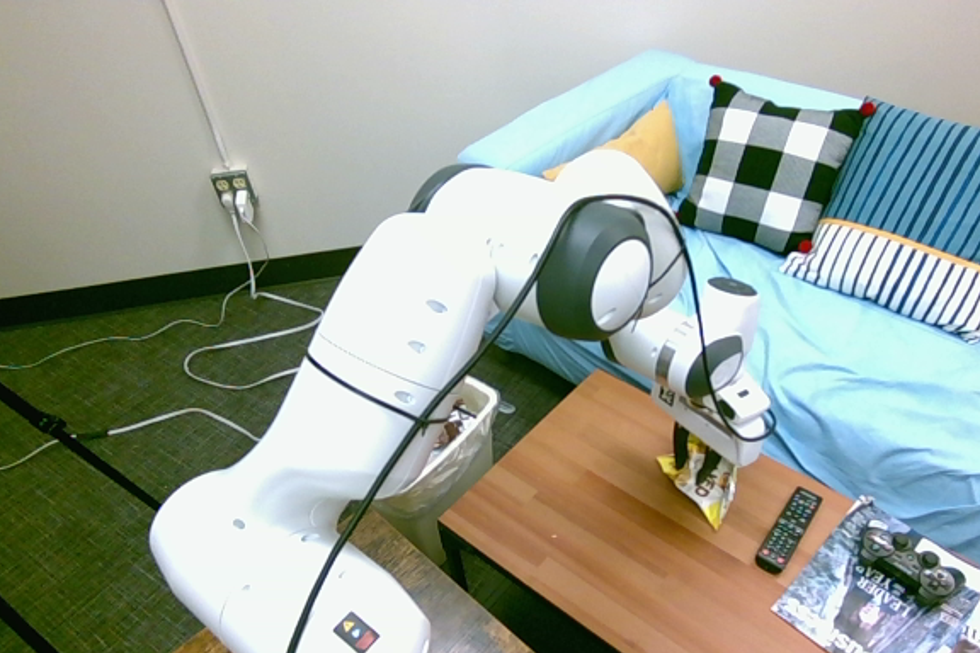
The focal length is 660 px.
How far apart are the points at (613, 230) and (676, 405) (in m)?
0.610
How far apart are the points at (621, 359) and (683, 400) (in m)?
0.177
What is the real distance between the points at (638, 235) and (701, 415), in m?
0.568
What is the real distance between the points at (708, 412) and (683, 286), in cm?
36.4
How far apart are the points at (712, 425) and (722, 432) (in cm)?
2.1
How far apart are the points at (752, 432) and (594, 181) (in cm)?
50.2
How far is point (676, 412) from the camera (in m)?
1.041
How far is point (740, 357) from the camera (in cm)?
86.0
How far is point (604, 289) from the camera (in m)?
0.456
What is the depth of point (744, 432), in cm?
91.9
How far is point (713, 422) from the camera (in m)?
0.977
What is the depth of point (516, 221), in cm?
48.3
